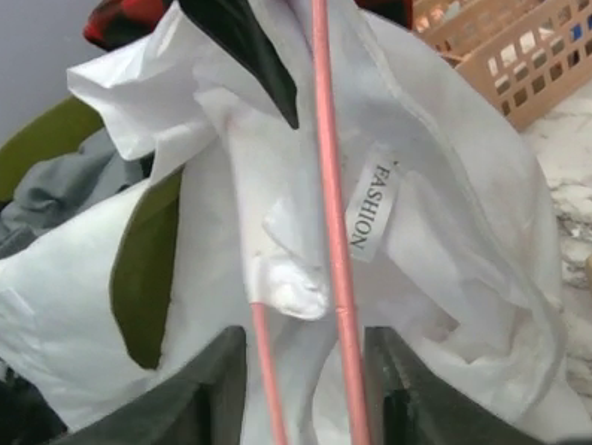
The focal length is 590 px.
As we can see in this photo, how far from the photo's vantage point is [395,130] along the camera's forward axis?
17.6 centimetres

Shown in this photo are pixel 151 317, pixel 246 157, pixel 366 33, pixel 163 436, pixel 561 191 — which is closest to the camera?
pixel 163 436

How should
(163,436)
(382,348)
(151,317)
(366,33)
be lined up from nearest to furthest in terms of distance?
1. (163,436)
2. (382,348)
3. (366,33)
4. (151,317)

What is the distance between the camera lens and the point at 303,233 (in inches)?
8.91

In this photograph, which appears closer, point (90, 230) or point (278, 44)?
point (278, 44)

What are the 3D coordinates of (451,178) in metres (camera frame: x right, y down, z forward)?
(0.047, -0.013, 0.177)

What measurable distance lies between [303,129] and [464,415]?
13.8 cm

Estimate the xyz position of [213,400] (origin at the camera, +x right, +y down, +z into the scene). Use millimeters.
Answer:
(-14, 31, 102)

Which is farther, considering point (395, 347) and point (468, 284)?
point (468, 284)

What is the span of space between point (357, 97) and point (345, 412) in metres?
0.181

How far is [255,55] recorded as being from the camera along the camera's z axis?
8.63 inches

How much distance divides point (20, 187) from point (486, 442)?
1.756 feet

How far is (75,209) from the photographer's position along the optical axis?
1.600 feet

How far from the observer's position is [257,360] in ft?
1.121

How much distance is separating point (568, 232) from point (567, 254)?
0.072 ft

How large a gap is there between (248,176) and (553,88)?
0.361 m

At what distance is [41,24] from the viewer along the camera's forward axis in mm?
673

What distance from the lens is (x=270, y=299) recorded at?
9.04 inches

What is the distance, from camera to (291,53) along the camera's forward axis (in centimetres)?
18.9

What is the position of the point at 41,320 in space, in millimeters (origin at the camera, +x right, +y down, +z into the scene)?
(-137, 53, 320)

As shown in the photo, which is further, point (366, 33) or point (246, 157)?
point (246, 157)

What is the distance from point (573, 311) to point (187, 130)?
251 mm

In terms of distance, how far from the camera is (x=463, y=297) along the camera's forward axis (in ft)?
0.666
